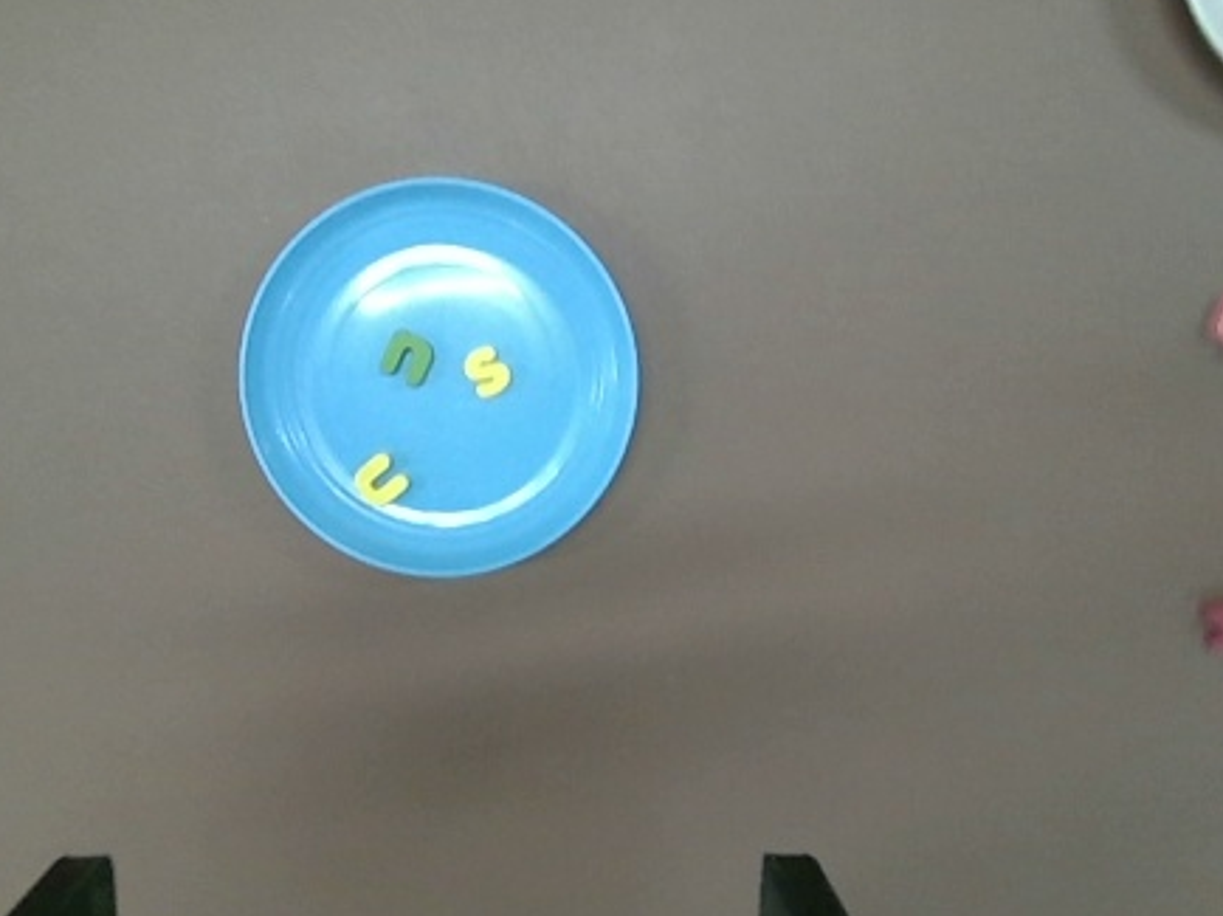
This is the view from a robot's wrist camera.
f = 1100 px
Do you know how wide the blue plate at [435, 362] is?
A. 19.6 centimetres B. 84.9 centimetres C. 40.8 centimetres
A
